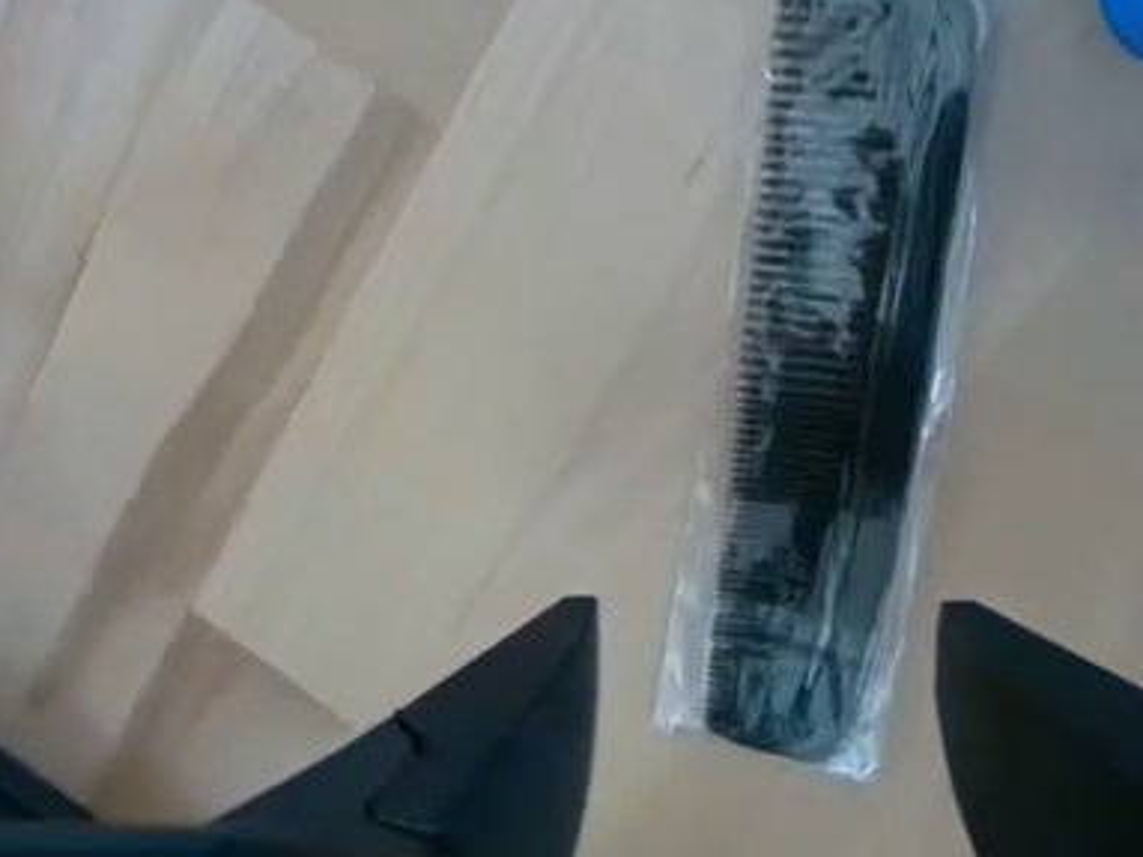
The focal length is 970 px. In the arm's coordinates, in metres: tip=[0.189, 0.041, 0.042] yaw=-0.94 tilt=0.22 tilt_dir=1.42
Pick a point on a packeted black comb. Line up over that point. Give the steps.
Packeted black comb: at (875, 34)
Spot straight below the gripper: (786, 525)
Offset right in the picture ≈ 0.012 m
Offset up in the picture ≈ 0.076 m
Picture right, in the arm's axes = (cos(yaw), sin(yaw)) = (cos(-0.94), sin(-0.94)) = (0.590, -0.808)
Picture up, in the arm's axes = (-sin(yaw), cos(yaw)) = (0.808, 0.590)
Move = offset right × picture right + offset up × picture up = 0.012 × (0.590, -0.808) + 0.076 × (0.808, 0.590) = (0.068, 0.035) m
New position = tip + move = (0.189, 0.041) + (0.068, 0.035) = (0.257, 0.076) m
Distance to move = √(0.068² + 0.035²) = 0.076 m
Lined up already (within 0.02 m)? 0.076 ≥ 0.02, so no
